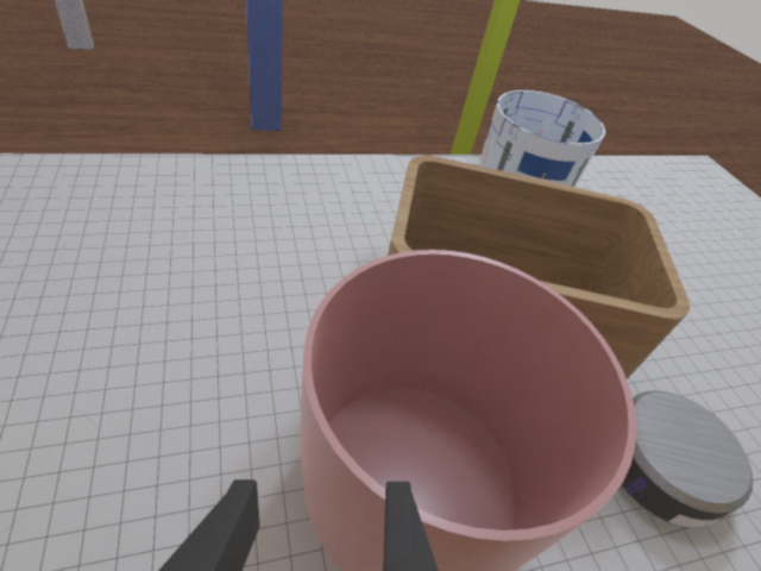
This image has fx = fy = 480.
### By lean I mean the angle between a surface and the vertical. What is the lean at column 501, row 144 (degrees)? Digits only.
1

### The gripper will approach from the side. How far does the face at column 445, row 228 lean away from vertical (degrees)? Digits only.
0

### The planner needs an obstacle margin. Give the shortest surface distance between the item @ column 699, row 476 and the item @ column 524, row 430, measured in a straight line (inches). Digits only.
2.7

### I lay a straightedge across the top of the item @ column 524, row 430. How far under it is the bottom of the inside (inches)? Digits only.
5.0

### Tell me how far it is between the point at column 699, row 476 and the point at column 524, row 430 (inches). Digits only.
4.4

